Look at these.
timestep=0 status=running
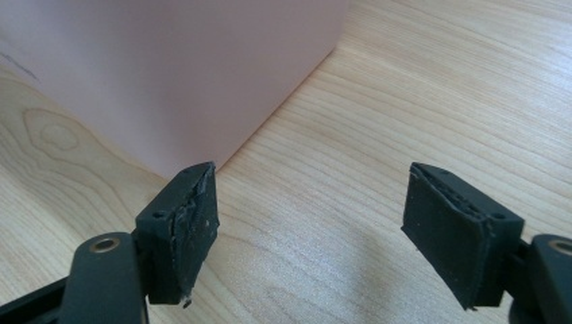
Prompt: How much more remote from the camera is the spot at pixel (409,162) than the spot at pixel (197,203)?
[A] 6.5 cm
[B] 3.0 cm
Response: A

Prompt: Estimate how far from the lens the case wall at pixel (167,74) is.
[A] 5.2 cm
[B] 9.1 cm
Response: B

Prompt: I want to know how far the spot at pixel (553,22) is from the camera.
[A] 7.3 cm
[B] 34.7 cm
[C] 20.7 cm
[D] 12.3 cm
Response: C

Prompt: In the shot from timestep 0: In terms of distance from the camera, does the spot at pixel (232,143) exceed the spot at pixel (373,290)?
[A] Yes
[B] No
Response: A

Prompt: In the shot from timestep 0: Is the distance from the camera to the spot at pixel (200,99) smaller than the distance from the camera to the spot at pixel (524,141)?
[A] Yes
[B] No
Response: A

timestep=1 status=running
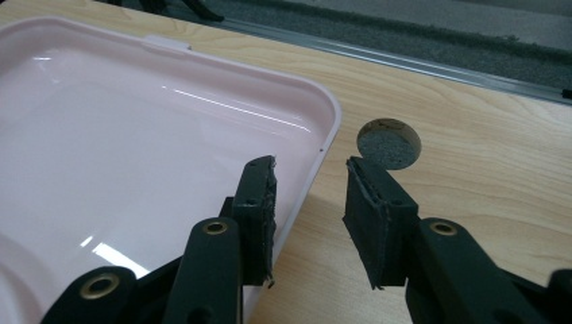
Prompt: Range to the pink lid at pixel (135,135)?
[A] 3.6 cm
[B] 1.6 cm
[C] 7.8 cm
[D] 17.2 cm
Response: D

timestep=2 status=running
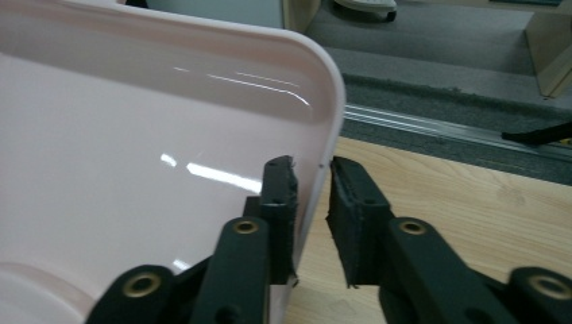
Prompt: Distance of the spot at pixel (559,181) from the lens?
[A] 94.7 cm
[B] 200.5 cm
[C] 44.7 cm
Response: A

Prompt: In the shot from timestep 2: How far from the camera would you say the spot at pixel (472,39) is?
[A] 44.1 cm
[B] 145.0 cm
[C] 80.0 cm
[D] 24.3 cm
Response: B

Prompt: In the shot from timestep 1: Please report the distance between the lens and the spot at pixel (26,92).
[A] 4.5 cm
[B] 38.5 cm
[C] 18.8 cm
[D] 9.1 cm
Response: C

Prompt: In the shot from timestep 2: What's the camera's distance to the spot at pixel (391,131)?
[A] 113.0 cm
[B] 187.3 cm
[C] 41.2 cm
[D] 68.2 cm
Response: A

